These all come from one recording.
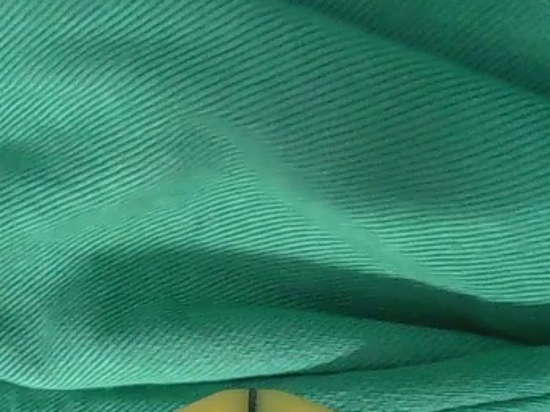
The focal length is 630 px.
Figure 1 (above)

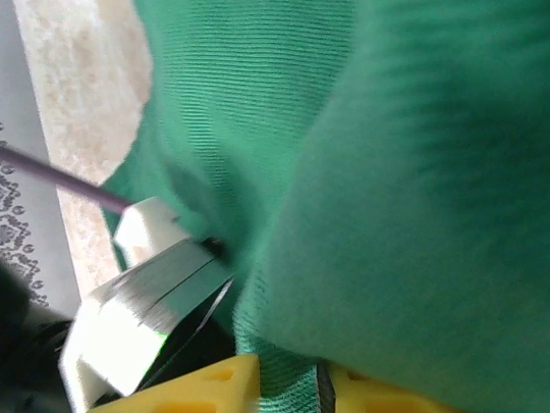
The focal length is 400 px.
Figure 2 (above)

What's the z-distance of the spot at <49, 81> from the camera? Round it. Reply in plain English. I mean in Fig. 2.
The depth at the spot at <49, 81> is 18 inches.

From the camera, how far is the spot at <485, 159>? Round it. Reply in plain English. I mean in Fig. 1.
The photo places the spot at <485, 159> at a depth of 4 inches.

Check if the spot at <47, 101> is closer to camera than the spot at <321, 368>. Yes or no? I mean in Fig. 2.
no

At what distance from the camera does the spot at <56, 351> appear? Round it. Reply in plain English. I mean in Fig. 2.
From the lens, the spot at <56, 351> is about 7 inches away.

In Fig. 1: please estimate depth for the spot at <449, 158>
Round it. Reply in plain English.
The spot at <449, 158> has a depth from the camera of 4 inches.

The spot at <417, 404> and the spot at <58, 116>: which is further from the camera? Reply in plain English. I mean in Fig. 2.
Between the spot at <417, 404> and the spot at <58, 116>, the object deeper in the scene is the spot at <58, 116>.

